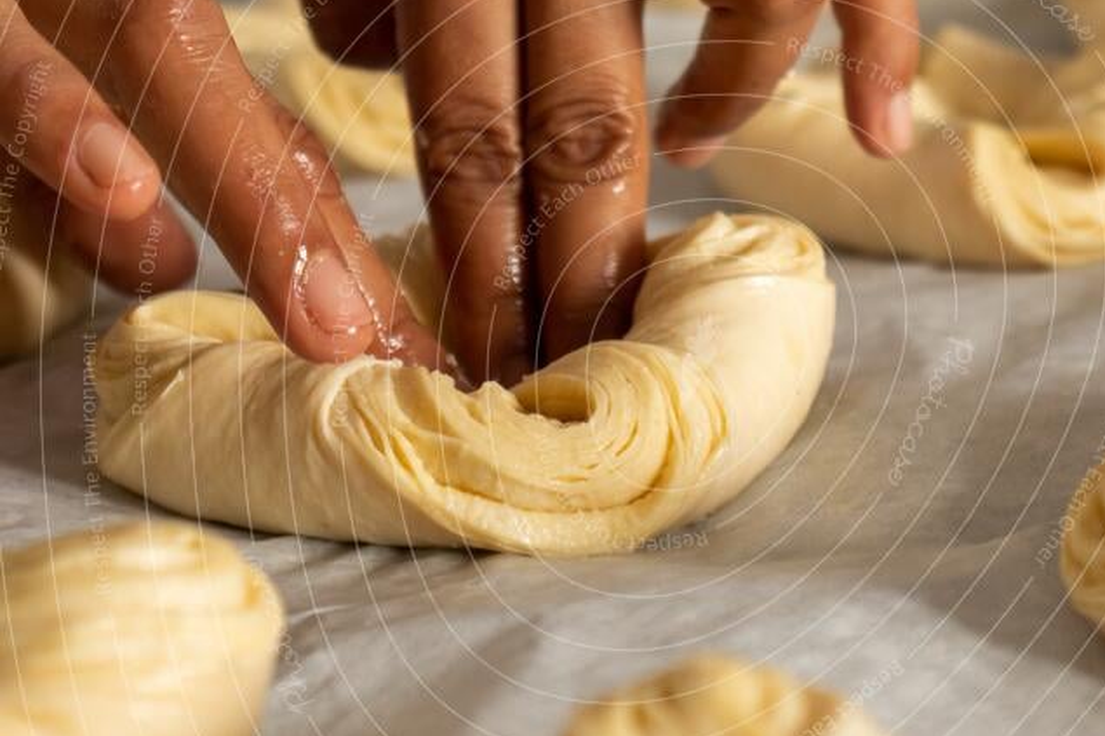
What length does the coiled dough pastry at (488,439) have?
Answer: 11.0 cm.
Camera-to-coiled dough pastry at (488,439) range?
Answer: 38.1 cm.
